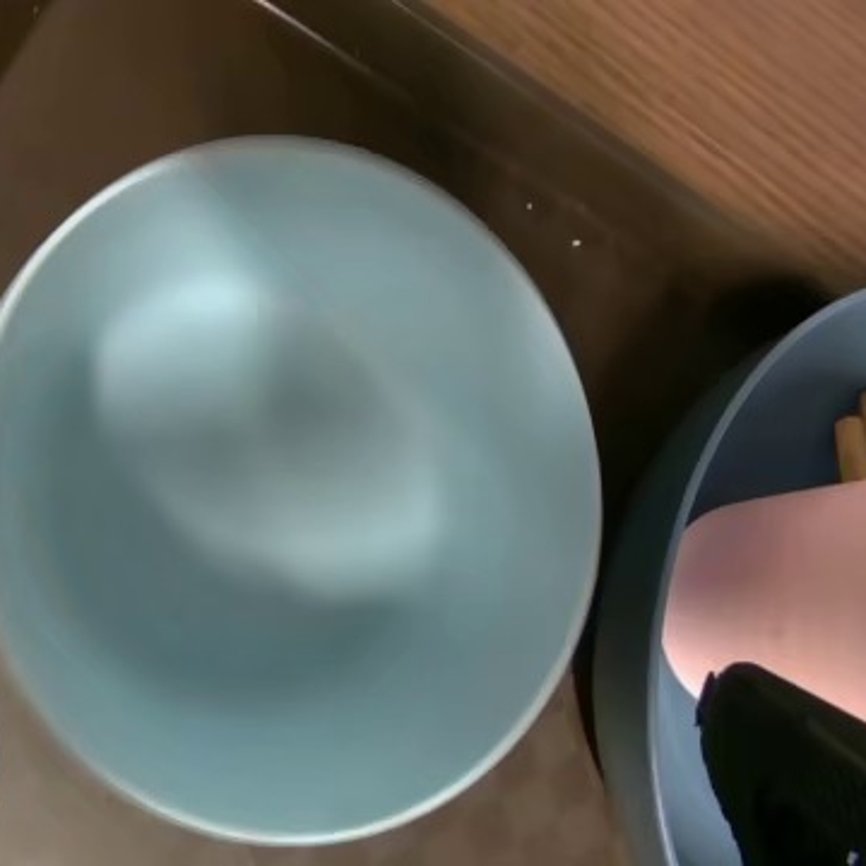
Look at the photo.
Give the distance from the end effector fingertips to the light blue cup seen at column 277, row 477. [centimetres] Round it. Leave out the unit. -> 8
